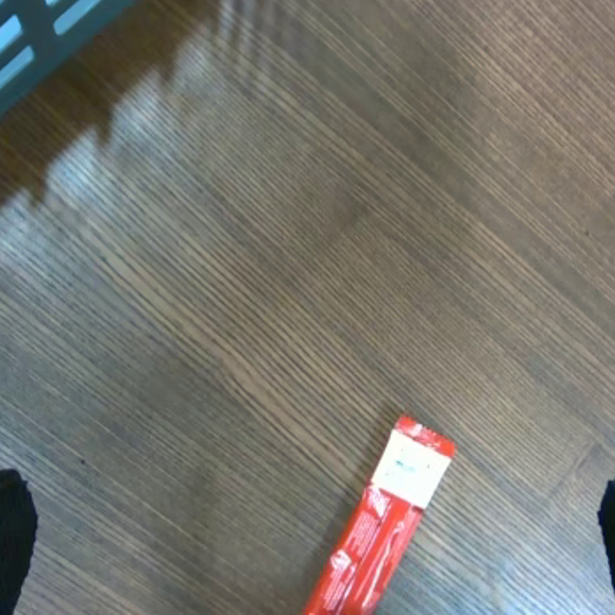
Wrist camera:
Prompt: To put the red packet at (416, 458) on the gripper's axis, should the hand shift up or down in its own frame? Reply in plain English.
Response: For pointing at the red packet at (416, 458), the required vertical shift in the gripper's own frame is down.

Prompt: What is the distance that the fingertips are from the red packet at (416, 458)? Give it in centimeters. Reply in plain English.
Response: The red packet at (416, 458) lies roughly 17.3 centimetres from the fingertips.

